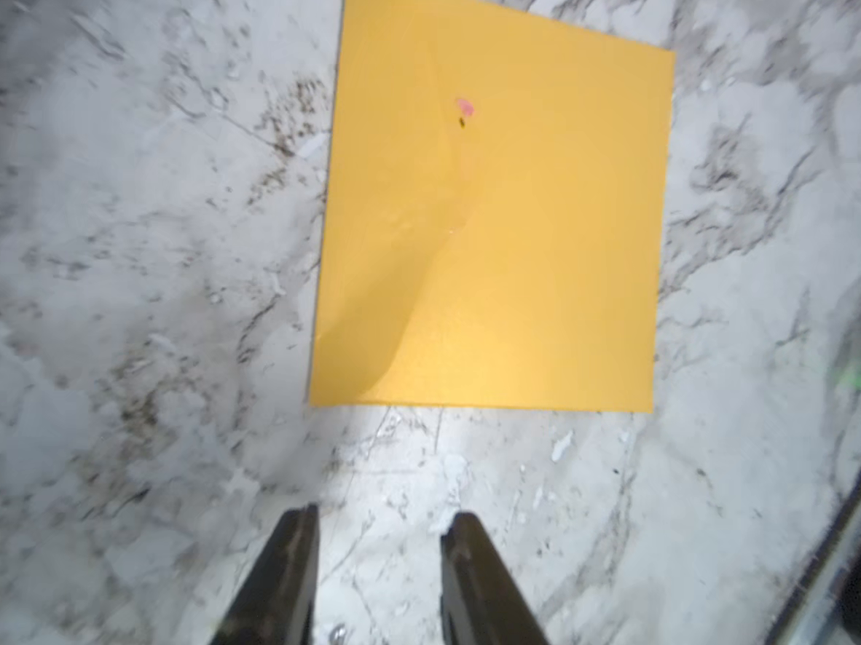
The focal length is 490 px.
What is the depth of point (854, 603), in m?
0.174
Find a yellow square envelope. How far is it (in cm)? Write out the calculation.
Pixel: (494, 231)
Edges: (479, 408), (514, 10)
Apparent size = sqrt((514 - 479)^2 + (408 - 10)^2) = 400 px
True size ≈ 10.8 cm
Depth = focal length * true size / apparent size = 490 * 10.8 / 400 = 13.2 cm
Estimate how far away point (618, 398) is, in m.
0.151
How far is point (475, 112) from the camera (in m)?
0.139
